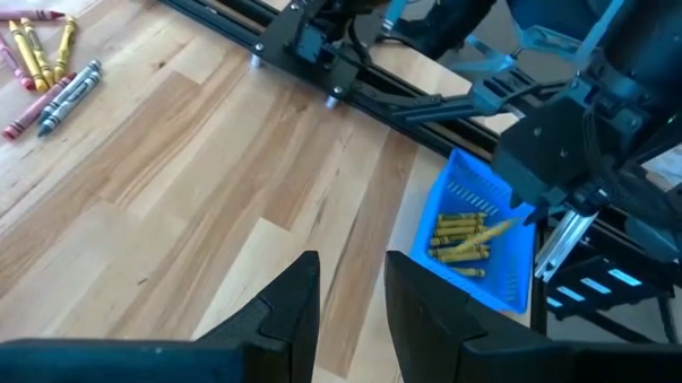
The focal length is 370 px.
Question: Suppose the image is cut in two down the middle and only the right piece is saved. Is the yellow crayon located at 17,33 in the saved piece?
Answer: no

Question: Suppose you tipped the photo onto its side so its top edge faced right. Which of the yellow crayon located at 17,33 or the pink crayon located at 17,128 would sit nearer the right edge?
Answer: the yellow crayon

Question: Suppose the picture were reflected as in a mirror. Where would the pink crayon located at 17,128 sit relative to the gripper, right or left?
Answer: right

Question: Turn this photo upside down. Is the grey crayon located at 52,122 then to the right or left of the gripper?
Answer: right

